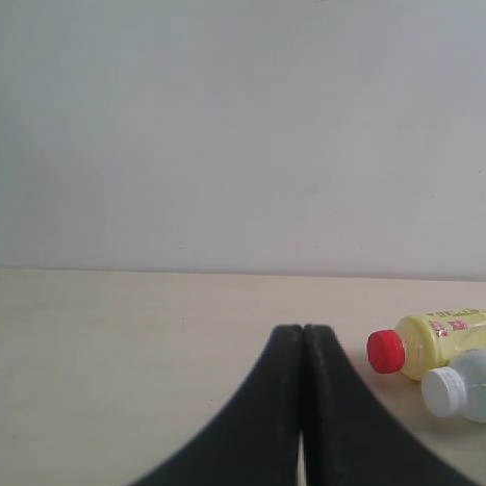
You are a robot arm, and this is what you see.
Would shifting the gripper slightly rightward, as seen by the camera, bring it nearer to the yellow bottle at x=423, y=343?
Yes
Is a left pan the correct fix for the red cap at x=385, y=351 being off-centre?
No
